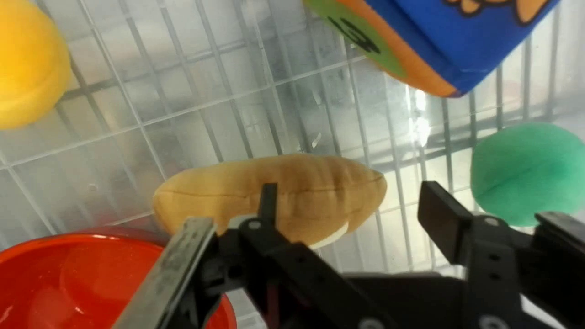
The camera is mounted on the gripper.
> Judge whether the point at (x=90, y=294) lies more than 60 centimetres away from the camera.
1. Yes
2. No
2
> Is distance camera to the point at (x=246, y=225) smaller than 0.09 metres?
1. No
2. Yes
1
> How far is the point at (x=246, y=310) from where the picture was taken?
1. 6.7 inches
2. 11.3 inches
2
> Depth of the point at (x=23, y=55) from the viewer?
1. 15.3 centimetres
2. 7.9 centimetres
1
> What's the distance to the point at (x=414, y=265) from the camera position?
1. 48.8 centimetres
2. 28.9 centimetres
2
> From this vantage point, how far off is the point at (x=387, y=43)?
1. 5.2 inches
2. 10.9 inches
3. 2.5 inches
1
